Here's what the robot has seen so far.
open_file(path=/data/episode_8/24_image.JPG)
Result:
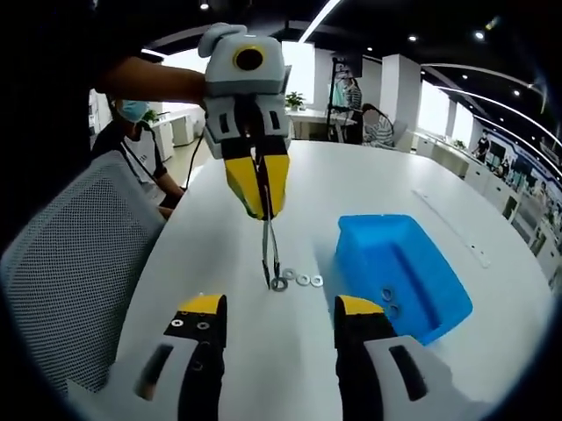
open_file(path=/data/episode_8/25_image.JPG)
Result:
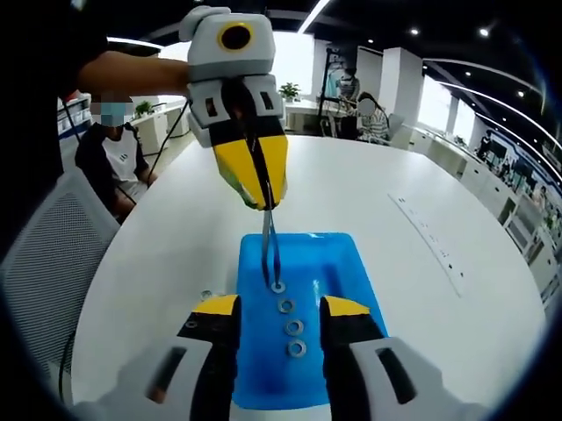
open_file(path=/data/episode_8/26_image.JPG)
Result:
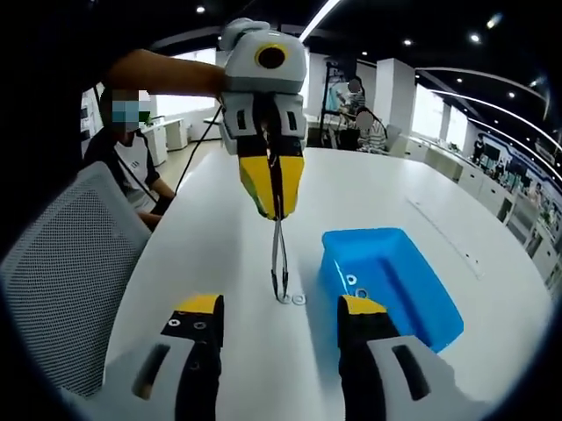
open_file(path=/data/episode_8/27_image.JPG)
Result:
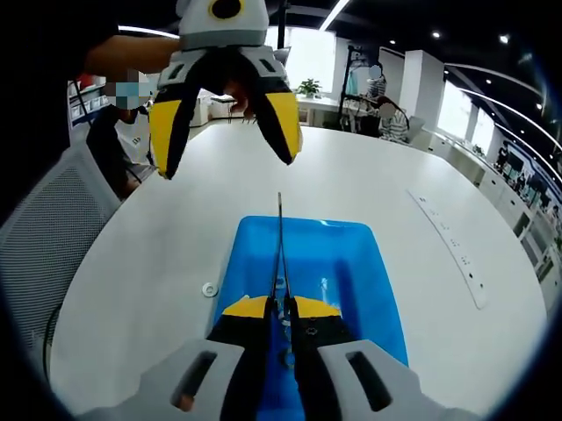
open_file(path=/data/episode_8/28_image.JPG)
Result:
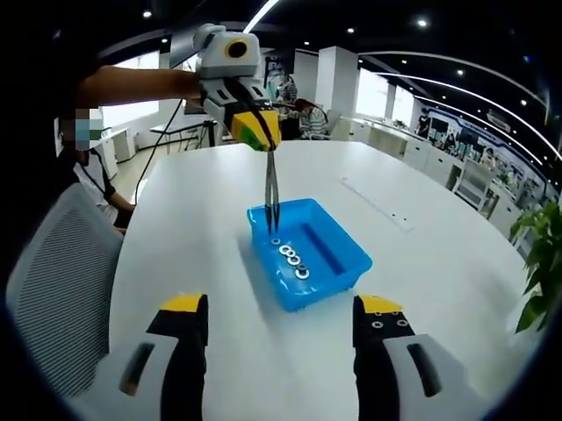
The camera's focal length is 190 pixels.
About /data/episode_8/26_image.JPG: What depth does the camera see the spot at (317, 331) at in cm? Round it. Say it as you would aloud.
Sixteen centimetres
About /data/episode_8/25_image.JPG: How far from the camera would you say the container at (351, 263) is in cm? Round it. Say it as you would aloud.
Nineteen centimetres
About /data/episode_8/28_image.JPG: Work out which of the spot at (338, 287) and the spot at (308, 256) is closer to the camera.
The spot at (338, 287)
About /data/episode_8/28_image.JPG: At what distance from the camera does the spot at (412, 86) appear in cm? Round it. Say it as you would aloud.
Four hundred two centimetres
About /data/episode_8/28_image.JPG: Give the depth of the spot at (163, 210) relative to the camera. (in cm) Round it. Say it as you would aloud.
Thirty-six centimetres
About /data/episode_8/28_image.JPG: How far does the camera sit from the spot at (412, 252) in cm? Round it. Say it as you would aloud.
Thirty centimetres
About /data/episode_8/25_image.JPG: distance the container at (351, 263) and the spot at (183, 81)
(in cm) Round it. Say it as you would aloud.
Twenty-eight centimetres
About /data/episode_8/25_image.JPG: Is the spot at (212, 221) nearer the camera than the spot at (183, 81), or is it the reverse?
The spot at (183, 81)
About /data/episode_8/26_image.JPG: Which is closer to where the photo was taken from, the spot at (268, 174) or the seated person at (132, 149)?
The spot at (268, 174)
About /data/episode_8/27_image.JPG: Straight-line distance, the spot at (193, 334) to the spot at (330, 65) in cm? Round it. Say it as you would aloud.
Four hundred fifty-seven centimetres
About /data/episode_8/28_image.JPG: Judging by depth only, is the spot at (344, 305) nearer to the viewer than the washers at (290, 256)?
Yes
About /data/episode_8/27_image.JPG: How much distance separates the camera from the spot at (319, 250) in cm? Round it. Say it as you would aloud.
Eighteen centimetres
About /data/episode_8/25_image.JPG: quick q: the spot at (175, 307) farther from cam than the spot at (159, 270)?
No
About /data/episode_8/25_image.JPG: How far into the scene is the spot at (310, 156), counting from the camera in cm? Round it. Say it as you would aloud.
Fifty-four centimetres
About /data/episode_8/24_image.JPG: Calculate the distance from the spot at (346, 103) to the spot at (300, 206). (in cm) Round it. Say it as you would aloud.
One hundred eighty-seven centimetres
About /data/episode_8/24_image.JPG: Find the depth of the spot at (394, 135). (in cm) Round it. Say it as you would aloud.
One hundred eighty-one centimetres
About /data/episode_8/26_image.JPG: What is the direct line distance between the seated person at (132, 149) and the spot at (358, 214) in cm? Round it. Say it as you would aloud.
Eighty-five centimetres
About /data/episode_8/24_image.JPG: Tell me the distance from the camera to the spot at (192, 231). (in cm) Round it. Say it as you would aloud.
Twenty-six centimetres
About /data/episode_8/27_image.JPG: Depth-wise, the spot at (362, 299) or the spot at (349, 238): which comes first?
The spot at (362, 299)
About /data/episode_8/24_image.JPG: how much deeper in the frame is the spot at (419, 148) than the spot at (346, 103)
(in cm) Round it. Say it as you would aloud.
Eighty-one centimetres
